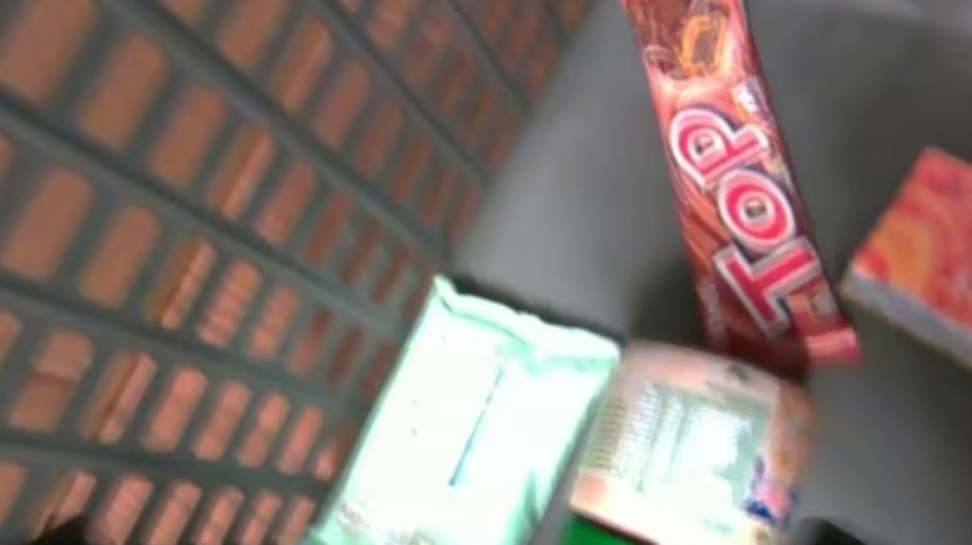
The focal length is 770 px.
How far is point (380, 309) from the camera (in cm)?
30.3
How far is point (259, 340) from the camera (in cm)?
25.8
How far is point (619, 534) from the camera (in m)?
0.208
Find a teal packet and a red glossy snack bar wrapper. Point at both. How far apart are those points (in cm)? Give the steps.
Teal packet: at (423, 531), depth ~ 29.4 cm
Red glossy snack bar wrapper: at (776, 321), depth ~ 27.7 cm
Gap in the image plane ~ 15.1 cm
Depth gap = 29.4 - 27.7 = 1.7 cm
Distance = sqrt(gap in the image plane**2 + depth gap**2) = sqrt(15.1**2 + 1.7**2) = 15.2 cm
